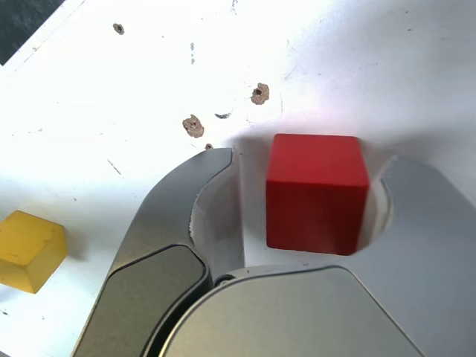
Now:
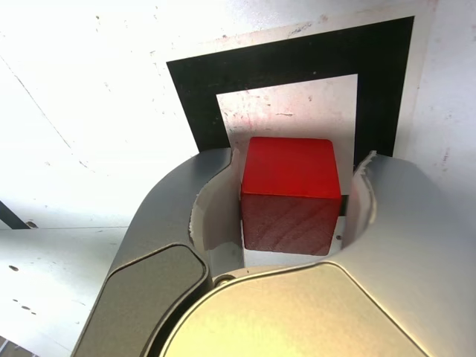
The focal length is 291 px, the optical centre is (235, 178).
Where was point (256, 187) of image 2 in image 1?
moved
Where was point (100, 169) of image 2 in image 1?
out of view
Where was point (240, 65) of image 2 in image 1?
out of view
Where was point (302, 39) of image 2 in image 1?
out of view
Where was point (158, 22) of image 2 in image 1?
out of view
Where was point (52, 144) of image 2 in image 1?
out of view
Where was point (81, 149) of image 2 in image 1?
out of view
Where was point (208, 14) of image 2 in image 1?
out of view
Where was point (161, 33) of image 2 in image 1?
out of view
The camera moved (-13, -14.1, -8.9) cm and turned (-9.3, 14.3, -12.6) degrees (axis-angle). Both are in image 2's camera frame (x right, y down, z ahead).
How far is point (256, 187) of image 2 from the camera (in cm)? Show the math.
Match in image 1: it moved, so can't triangulate
Depth ≈ 11.6 cm
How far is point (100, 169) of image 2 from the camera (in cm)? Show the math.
Match in image 1: out of view, so can't triangulate
Depth ≈ 17.8 cm
